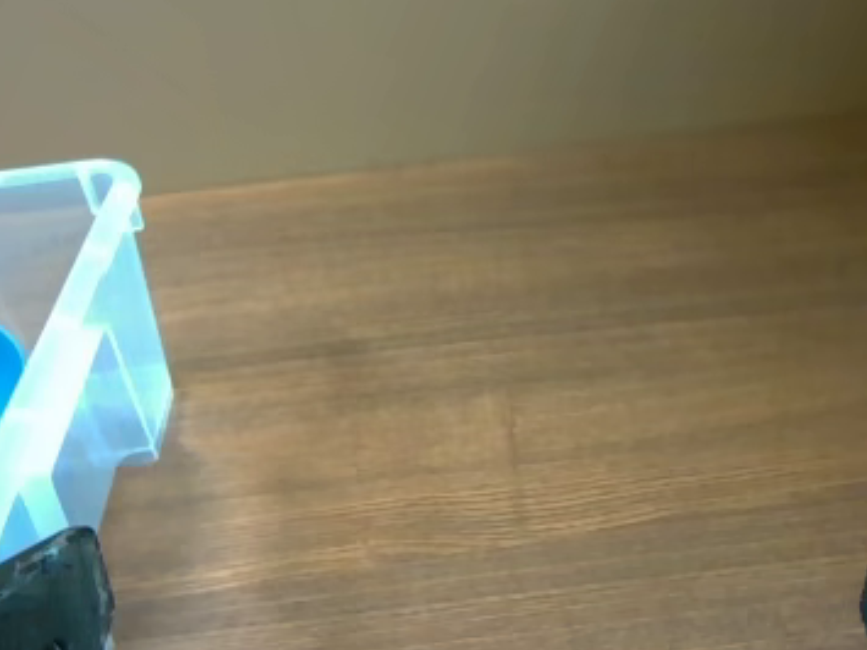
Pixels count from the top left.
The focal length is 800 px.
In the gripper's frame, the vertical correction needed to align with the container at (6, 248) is 8.7 cm down.
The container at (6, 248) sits 42.0 cm from the gripper's fingertips.
